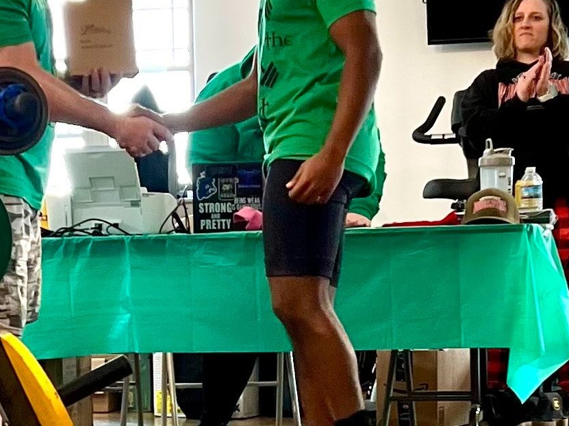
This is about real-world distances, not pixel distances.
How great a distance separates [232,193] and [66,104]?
4.15 ft

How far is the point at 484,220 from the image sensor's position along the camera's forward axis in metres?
4.18

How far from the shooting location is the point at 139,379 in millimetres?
5493

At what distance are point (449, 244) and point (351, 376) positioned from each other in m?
1.01

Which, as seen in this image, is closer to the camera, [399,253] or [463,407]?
[399,253]

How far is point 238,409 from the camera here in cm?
663

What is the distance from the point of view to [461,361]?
5967 mm

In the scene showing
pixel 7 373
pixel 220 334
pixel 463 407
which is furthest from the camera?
pixel 463 407

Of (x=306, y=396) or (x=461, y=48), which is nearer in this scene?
(x=306, y=396)

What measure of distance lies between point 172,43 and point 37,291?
16.2 feet

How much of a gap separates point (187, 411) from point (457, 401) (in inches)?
63.8

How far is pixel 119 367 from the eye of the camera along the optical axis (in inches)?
120

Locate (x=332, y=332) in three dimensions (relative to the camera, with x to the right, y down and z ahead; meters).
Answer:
(0.10, 0.26, 3.22)

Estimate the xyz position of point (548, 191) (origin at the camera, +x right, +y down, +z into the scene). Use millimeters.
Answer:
(853, -72, 4931)

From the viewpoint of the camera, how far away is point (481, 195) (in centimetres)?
422

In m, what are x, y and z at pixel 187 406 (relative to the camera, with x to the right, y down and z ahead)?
(-0.40, 0.80, 6.19)

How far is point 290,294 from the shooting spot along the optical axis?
3.21 meters

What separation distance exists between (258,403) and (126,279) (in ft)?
8.26

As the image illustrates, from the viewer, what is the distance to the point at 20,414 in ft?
9.37

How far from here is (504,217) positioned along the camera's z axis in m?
4.19

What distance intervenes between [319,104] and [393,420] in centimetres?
294

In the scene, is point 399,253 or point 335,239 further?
point 399,253

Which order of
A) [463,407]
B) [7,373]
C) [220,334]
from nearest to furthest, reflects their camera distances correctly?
1. [7,373]
2. [220,334]
3. [463,407]
